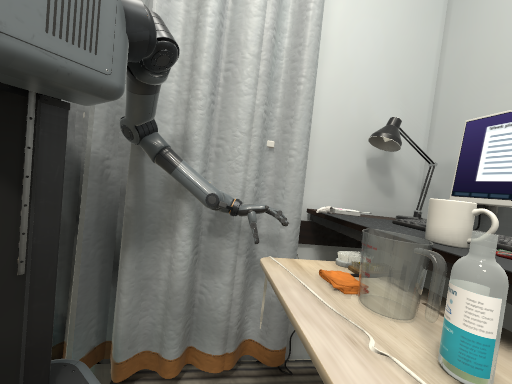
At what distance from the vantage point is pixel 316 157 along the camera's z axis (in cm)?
111.0

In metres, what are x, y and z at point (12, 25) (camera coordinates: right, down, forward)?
(-0.332, -0.227, 0.317)

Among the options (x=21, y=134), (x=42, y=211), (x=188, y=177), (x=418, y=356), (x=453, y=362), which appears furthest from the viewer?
(x=188, y=177)

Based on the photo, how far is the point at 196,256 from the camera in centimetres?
93.3

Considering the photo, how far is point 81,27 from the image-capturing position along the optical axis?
0.378 meters

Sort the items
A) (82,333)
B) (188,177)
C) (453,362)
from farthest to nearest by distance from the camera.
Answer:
(82,333), (188,177), (453,362)

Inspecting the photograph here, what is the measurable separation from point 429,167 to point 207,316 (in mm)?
1192

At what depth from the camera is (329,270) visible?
64.7 centimetres

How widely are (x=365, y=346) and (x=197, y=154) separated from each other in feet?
2.423

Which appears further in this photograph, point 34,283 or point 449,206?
point 34,283

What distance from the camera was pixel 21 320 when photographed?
0.503m

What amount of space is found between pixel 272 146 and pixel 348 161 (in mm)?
408

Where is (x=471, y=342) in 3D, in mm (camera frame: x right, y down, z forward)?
(261, 182, 281)

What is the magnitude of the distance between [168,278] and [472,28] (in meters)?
1.709

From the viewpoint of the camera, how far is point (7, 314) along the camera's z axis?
0.484 metres

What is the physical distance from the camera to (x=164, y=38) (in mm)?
513

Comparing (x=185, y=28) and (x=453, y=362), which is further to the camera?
(x=185, y=28)

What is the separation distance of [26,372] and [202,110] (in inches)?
33.12

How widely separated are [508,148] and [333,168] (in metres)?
0.579

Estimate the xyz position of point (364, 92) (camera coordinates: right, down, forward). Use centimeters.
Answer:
(53.1, -48.7, 113.7)

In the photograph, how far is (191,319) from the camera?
3.127 feet

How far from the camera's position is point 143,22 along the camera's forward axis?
45.4cm

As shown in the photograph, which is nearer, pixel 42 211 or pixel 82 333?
pixel 42 211
